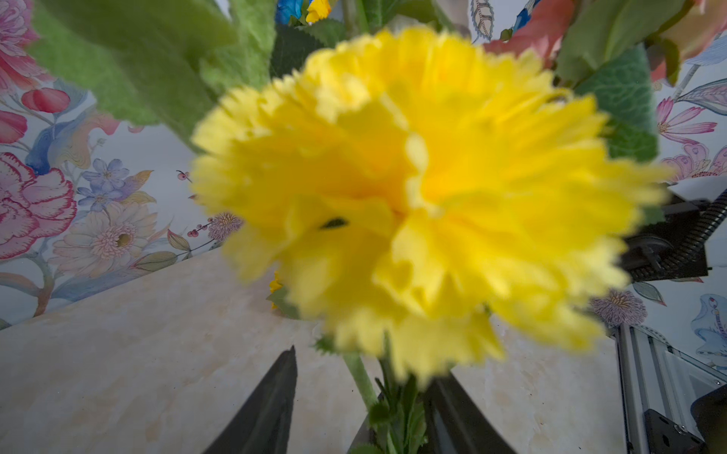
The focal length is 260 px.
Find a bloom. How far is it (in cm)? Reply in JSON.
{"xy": [107, 240], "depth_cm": 41.6}
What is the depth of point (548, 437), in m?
0.348
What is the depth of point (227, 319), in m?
0.411
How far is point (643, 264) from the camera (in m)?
0.205
